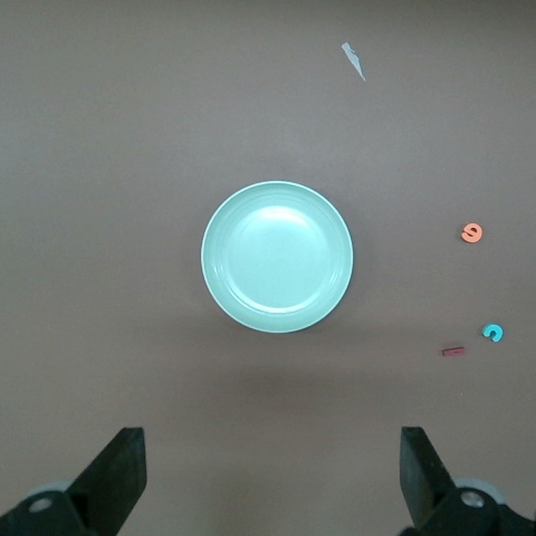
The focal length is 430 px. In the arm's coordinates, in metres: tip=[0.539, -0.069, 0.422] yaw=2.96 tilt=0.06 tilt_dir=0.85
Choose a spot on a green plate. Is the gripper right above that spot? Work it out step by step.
Green plate: pixel (277, 248)
Going straight down, the gripper lands at: (303, 276)
Gap right in the picture ~ -0.034 m
Gap up in the picture ~ 0.039 m
Picture right, in the arm's axes = (cos(yaw), sin(yaw)) = (cos(2.96), sin(2.96)) = (-0.984, 0.181)
Picture up, in the arm's axes = (-sin(yaw), cos(yaw)) = (-0.181, -0.984)
Move = gap right * picture right + gap up * picture up = -0.034 * (-0.984, 0.181) + 0.039 * (-0.181, -0.984) = (0.026, -0.045) m
Target = tip + move = (0.539, -0.069) + (0.026, -0.045) = (0.565, -0.114) m
Length of the move = sqrt(0.026**2 + (-0.045)**2) = 0.052 m
Lined up (within 0.02 m)? 0.052 >= 0.02, so no
